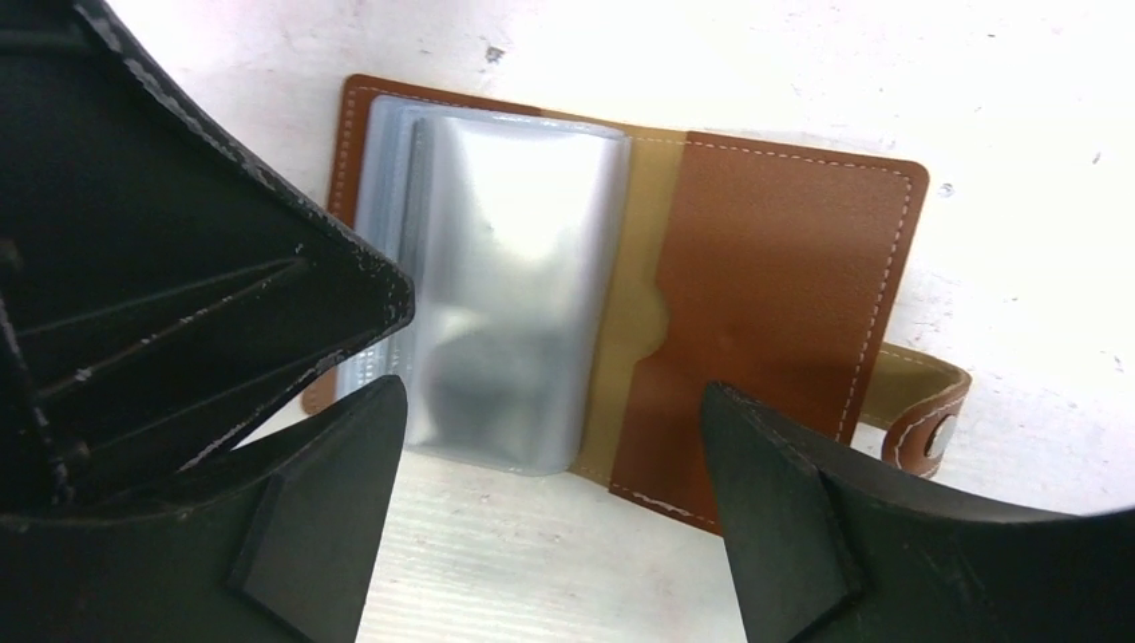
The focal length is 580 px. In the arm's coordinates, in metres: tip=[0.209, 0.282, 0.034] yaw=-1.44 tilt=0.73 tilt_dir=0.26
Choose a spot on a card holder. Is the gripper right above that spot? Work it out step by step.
Card holder: at (766, 235)
Spot straight below the gripper: (556, 380)
Offset right in the picture ≈ 0.055 m
Offset up in the picture ≈ 0.040 m
Picture right, in the arm's axes = (cos(yaw), sin(yaw)) = (cos(-1.44), sin(-1.44)) = (0.130, -0.991)
Picture up, in the arm's axes = (-sin(yaw), cos(yaw)) = (0.991, 0.130)
Move = offset right * picture right + offset up * picture up = 0.055 * (0.130, -0.991) + 0.040 * (0.991, 0.130) = (0.047, -0.049) m
New position = tip + move = (0.209, 0.282) + (0.047, -0.049) = (0.256, 0.233) m
Distance to move = sqrt(0.047^2 + (-0.049)^2) = 0.068 m
Lined up (within 0.02 m)? 0.068 >= 0.02, so no
